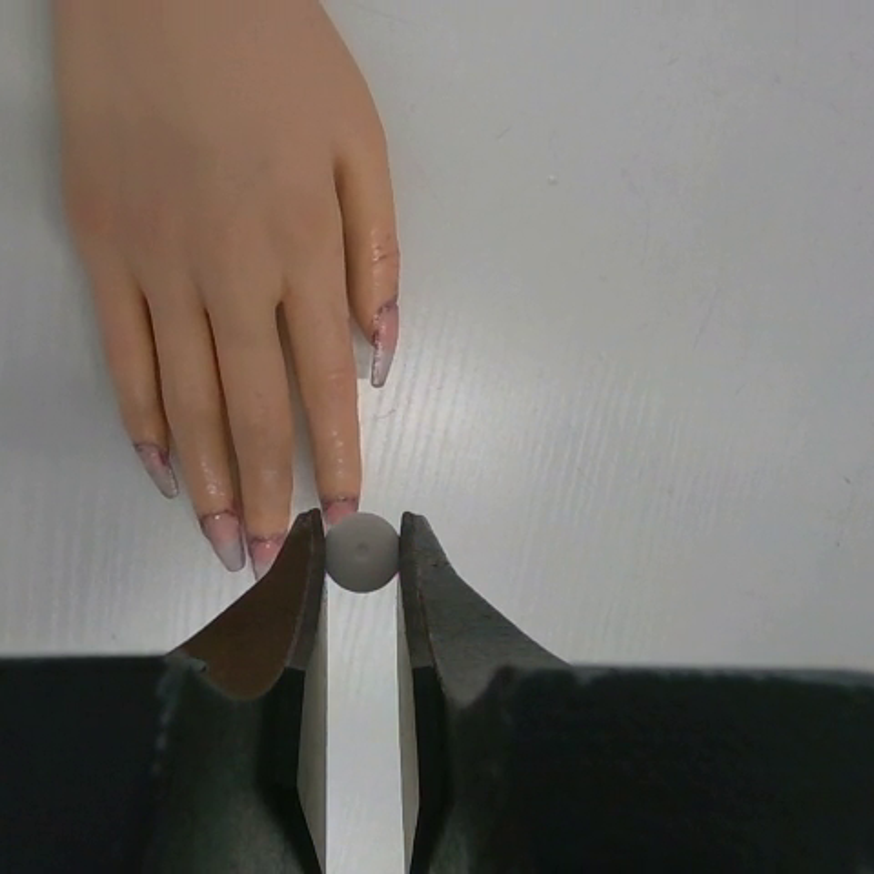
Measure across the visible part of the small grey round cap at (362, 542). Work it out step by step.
Real size ≈ 1.5 cm
Endpoints: (362, 512), (362, 592)
Size in the image = 592 - 512 = 80 px
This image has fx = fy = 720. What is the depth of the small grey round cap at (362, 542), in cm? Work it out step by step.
Distance from the camera = focal length · real size / size in the image = 720 · 1.5 / 80 = 13.5 cm
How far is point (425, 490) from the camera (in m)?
0.236
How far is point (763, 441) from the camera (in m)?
0.270
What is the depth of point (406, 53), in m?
0.208
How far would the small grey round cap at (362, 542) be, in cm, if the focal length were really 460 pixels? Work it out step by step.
Distance from the camera = focal length · real size / size in the image = 460 · 1.5 / 80 = 8.6 cm
